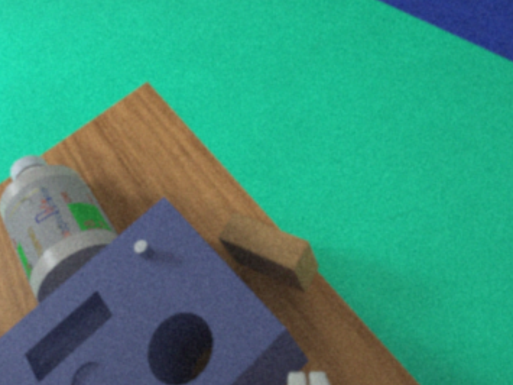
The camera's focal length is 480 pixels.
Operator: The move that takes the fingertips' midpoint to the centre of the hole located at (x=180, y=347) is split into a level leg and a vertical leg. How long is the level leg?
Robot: 0.097 meters
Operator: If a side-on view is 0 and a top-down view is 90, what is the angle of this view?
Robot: 55°
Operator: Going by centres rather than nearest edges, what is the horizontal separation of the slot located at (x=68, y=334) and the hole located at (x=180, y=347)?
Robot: 0.071 meters
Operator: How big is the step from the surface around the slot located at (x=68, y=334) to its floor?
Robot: 0.012 meters
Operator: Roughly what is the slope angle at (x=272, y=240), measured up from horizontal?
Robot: 0°
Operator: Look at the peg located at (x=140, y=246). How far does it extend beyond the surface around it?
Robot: 0.011 meters
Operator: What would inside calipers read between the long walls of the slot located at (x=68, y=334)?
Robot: 0.021 meters
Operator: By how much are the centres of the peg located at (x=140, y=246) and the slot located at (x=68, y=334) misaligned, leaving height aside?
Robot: 0.062 meters
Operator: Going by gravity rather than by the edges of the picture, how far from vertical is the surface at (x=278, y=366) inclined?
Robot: 0°
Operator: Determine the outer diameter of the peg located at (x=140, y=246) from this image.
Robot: 0.008 meters
